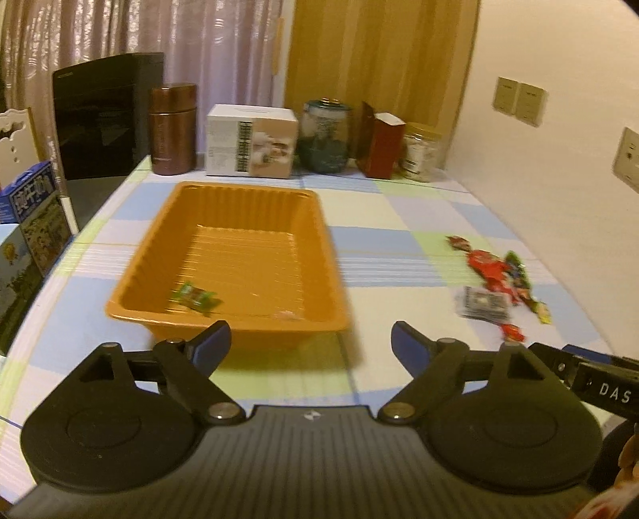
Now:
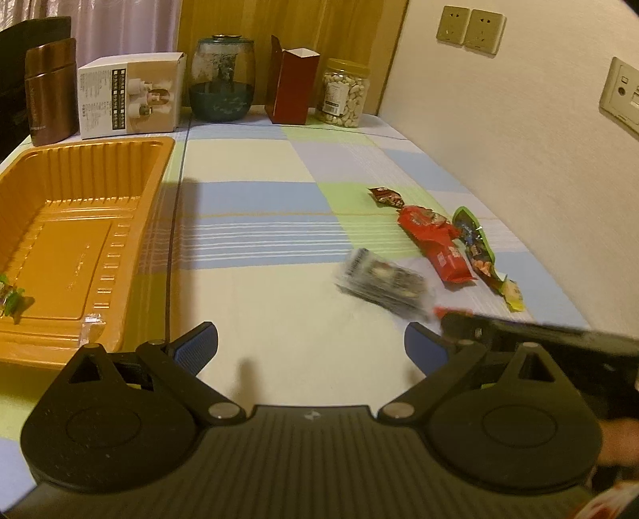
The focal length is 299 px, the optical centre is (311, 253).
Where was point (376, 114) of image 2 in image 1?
[442, 168]
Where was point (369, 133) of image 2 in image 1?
[439, 188]
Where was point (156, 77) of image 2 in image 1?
[278, 133]
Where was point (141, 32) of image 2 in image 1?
[223, 70]
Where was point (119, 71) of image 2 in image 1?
[246, 123]
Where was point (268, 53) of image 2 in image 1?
[359, 116]
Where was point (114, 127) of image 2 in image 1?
[238, 169]
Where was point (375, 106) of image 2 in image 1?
[440, 161]
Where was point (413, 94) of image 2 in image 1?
[474, 153]
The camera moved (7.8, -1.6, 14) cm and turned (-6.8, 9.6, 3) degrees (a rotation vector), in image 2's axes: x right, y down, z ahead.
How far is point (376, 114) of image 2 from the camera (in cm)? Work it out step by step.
Same point in image 1: (442, 168)
Lens distortion: too large to triangulate
Depth ≈ 71.5 cm
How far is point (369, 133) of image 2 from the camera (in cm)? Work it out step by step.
Same point in image 1: (439, 188)
Lens distortion: too large to triangulate
Depth ≈ 58.5 cm
